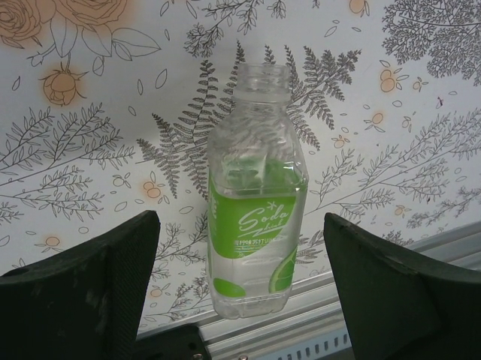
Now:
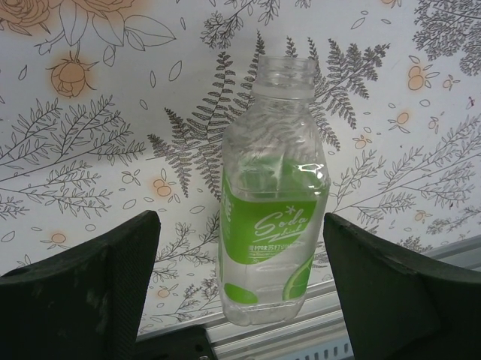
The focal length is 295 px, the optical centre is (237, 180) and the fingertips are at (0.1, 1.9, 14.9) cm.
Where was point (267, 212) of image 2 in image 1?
[250, 208]
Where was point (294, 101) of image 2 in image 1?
[272, 104]
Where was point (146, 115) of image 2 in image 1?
[135, 121]
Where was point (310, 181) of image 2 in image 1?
[291, 179]
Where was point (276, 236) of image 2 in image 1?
[259, 231]
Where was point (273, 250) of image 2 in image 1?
[257, 244]
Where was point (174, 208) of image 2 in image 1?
[164, 209]
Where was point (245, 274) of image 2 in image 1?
[232, 268]
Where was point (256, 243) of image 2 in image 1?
[241, 238]
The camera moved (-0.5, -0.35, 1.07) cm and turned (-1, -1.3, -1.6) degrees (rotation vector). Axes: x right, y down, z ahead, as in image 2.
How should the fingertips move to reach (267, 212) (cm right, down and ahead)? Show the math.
Match in image 1: (250, 208)
Lens distortion: small
Corrected for the turn = (250, 208) rotated by (1, 1.3, 1.6) degrees = (256, 203)
Shift in x = 256 - 267 = -11 px
Pixels from centre = 256 - 237 = 19 px
Depth = (focal length × move right - pixels from centre × move ahead) / shift = (295 × (-0.5) - 19 × 1.07) / (-11) = (-147.5 - 20.33) / (-11) = -167.83 / (-11) = 15.3 cm
Right of the camera = (x - centre x) × depth / focal length = (267 - 237) × 15.3 / 295 = 1.6 cm
Down from the camera = (y - centre y) × depth / focal length = (212 - 180) × 15.3 / 295 = 1.7 cm
Offset = (right, down, depth) - fingertips = (1.6, 1.7, 15.3) - (0.1, 1.9, 14.9) = (1.5, -0.2, 0.4) cm
Is that point where the fingertips would close? yes
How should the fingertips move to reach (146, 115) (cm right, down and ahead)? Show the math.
Match in image 1: (135, 121)
Lens distortion: small
Corrected for the turn = (135, 121) rotated by (1, 1.3, 1.6) degrees = (144, 113)
Shift in x = 144 - 146 = -2 px, too small to triangulate
Depth ≈ 17.2 cm
Right of the camera = (x - centre x) × depth / focal length = (146 - 237) × 17.2 / 295 = -5.3 cm
Down from the camera = (y - centre y) × depth / focal length = (115 - 180) × 17.2 / 295 = -3.8 cm
Offset = (right, down, depth) - fingertips = (-5.3, -3.8, 17.2) - (0.1, 1.9, 14.9) = (-5.4, -5.7, 2.3) cm
Is that point where the fingertips would close? no
